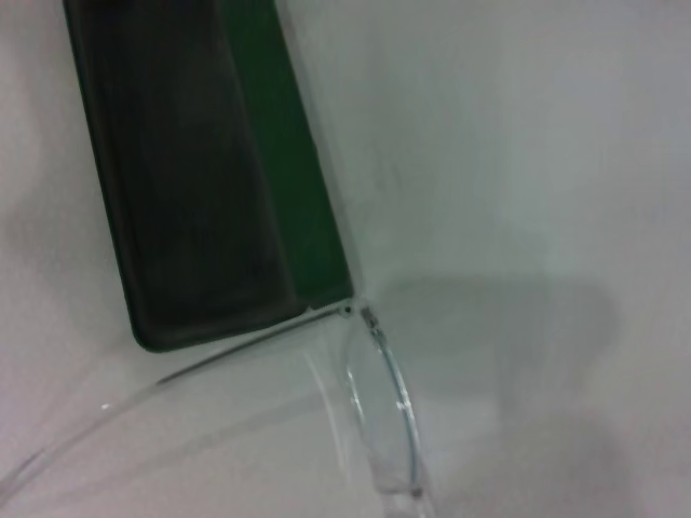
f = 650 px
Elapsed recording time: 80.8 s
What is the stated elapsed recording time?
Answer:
The elapsed recording time is 80.8 seconds.
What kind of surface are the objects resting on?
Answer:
A plain, pale grey surface
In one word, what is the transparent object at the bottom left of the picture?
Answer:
Glasses
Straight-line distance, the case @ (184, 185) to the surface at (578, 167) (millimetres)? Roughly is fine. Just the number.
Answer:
204
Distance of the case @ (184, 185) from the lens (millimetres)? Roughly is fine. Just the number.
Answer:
280
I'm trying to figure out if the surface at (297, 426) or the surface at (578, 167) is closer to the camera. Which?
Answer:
surface at (297, 426)
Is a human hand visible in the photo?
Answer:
No
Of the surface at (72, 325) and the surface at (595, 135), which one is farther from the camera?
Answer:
surface at (595, 135)
